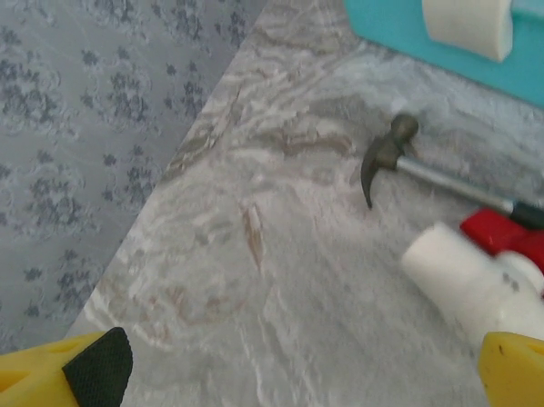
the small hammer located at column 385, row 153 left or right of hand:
right
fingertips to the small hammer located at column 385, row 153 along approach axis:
14.9cm
